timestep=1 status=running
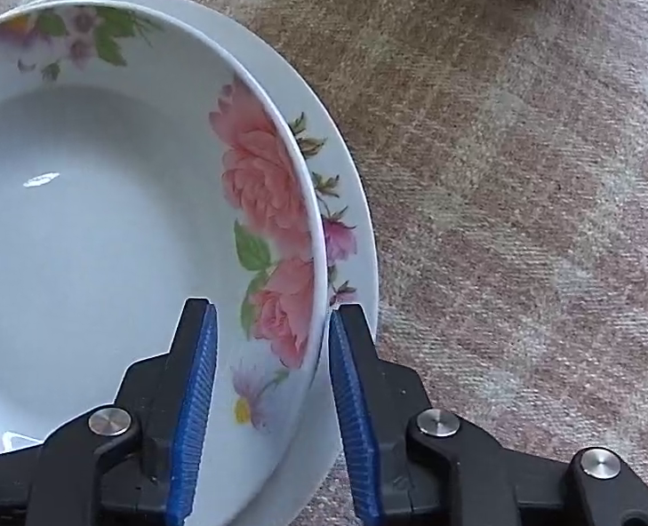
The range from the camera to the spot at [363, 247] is 145 millimetres.
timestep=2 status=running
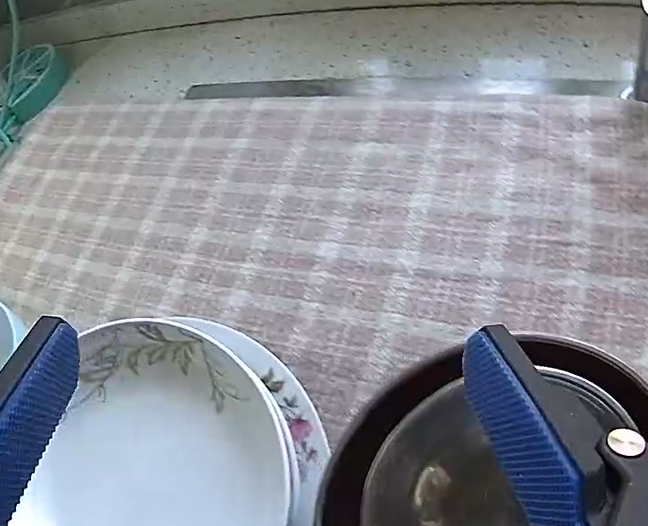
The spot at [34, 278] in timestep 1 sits 165 millimetres from the camera.
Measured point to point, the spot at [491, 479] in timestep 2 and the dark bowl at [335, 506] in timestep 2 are 64 millimetres apart.
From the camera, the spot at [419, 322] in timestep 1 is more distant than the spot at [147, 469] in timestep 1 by 94 millimetres.
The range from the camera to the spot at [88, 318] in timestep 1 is 162 millimetres.
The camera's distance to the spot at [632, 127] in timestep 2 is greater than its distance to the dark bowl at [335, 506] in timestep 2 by 104 millimetres.
